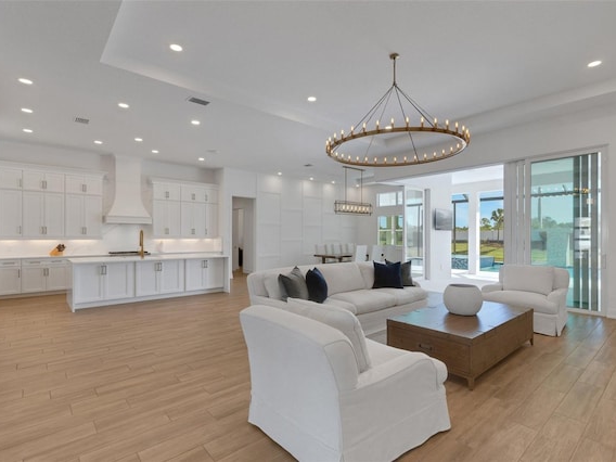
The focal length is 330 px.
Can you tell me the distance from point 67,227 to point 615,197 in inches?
408

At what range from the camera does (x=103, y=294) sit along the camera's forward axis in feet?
20.1

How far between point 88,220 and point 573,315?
9774 millimetres

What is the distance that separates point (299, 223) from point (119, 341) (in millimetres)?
7731

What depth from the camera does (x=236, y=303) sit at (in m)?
6.50

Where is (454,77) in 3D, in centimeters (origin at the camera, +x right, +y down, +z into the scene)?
(195, -203, 437)

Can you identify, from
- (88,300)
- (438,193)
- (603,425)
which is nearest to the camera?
(603,425)

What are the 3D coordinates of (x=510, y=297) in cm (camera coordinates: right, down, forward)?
(276, 91, 449)

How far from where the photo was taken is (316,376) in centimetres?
173

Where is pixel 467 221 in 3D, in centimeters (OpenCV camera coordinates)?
(571, -33, 1179)

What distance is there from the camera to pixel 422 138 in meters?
6.86

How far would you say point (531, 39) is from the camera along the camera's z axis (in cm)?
351

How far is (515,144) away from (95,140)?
8.18 meters

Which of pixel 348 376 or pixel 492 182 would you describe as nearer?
pixel 348 376

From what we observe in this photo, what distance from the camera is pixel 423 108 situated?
5.49 metres

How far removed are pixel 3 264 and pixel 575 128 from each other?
35.0 feet

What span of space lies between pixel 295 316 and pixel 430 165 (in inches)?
246

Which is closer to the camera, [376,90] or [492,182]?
[376,90]

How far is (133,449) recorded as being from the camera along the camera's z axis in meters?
2.08

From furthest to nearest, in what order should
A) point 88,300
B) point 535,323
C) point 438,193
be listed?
1. point 438,193
2. point 88,300
3. point 535,323

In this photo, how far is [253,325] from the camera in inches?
82.9

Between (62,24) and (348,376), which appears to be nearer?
(348,376)

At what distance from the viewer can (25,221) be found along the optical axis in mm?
7118
